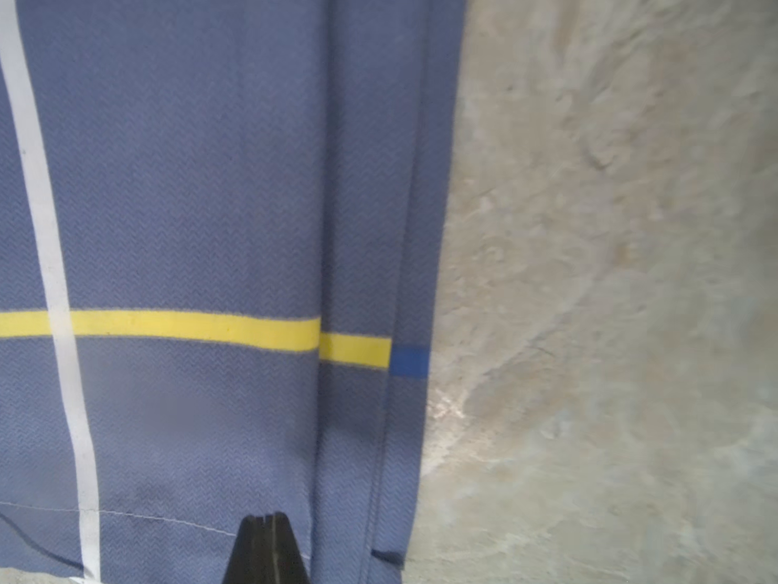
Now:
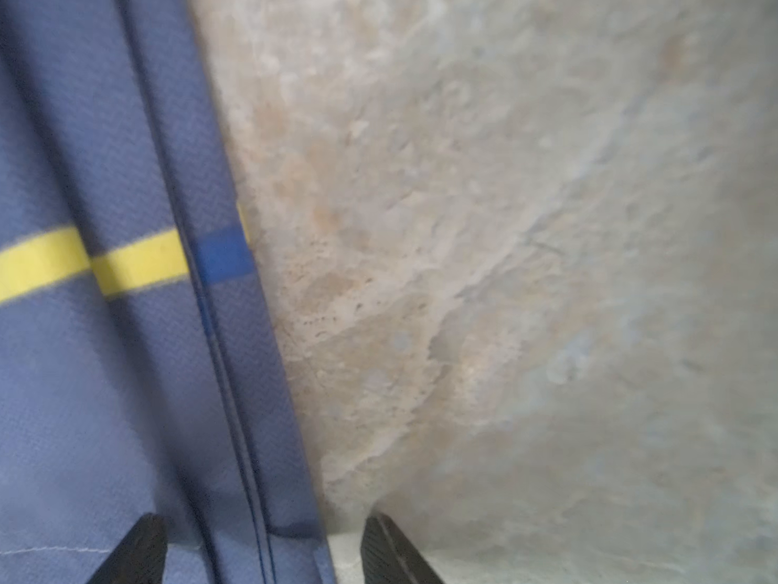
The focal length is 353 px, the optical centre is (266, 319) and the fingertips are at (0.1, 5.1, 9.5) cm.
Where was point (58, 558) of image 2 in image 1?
[183, 530]
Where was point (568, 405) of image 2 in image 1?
[554, 453]
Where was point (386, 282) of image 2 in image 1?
[438, 360]
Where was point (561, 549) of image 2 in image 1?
[545, 557]
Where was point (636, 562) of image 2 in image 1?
[597, 570]
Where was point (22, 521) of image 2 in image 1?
[159, 494]
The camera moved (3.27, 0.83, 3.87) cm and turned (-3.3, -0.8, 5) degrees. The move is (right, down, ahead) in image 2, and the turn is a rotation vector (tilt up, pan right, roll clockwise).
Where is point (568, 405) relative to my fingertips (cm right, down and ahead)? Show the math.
Same point in image 1: (554, 453)
Lens distortion: small
Corrected for the turn = (554, 453) rotated by (3.3, 0.8, -5) degrees = (567, 406)
Shift in x = 567 - 568 = -1 px, too small to triangulate
Estimated depth ~ 7.7 cm
Right of the camera ~ 6.6 cm
Down from the camera ~ 1.7 cm
From the fingertips = (right, down, depth) - fingertips = (6.6, 1.7, 7.7) - (0.1, 5.1, 9.5) = (6.5, -3.4, -1.8) cm
Would the fingertips close on that exact spot? no
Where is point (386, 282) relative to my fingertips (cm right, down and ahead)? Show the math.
Same point in image 1: (438, 360)
Lens distortion: small
Corrected for the turn = (438, 360) rotated by (3.3, 0.8, -5) degrees = (446, 324)
Shift in x = 446 - 386 = 60 px
Pixels from centre = 446 - 266 = 180 px
Depth = (focal length * move right - pixels from centre * move ahead) / shift = (353 * 3.27 - 180 * 3.87) / 60 = (1154.31 - 696.6) / 60 = 457.71 / 60 = 7.6 cm
Right of the camera = (x - centre x) * depth / focal length = (386 - 266) * 7.6 / 353 = 2.6 cm
Down from the camera = (y - centre y) * depth / focal length = (282 - 319) * 7.6 / 353 = -0.8 cm
From the fingertips = (right, down, depth) - fingertips = (2.6, -0.8, 7.6) - (0.1, 5.1, 9.5) = (2.5, -5.9, -1.9) cm
Would the fingertips close on that exact spot? no
